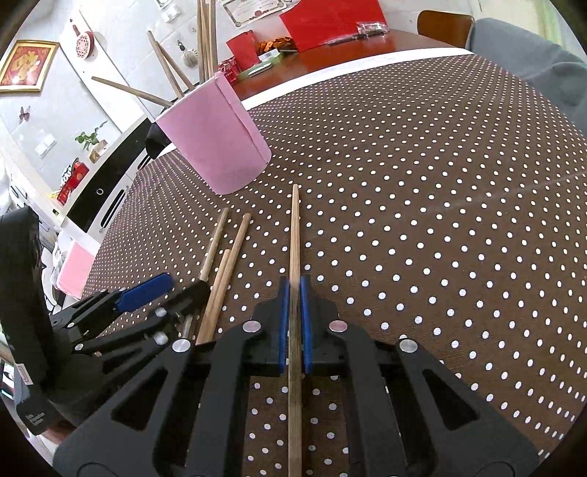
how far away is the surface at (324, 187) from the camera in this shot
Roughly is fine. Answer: 18 centimetres
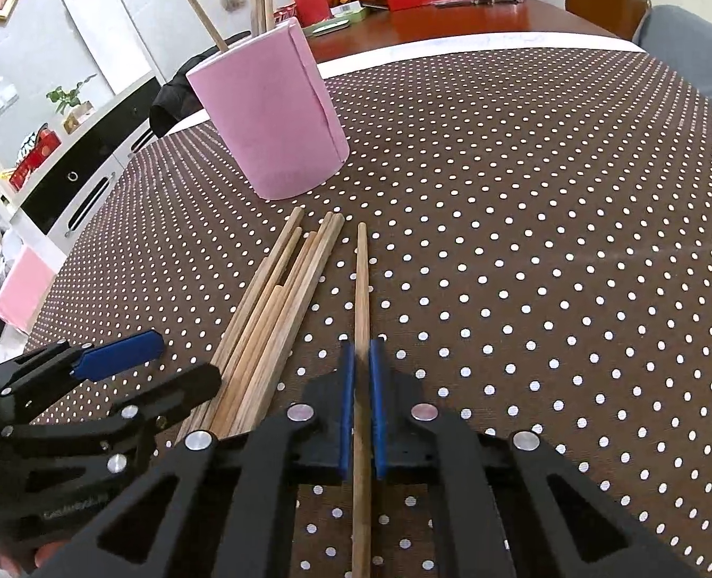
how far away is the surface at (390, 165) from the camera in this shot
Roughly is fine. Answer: 20 centimetres
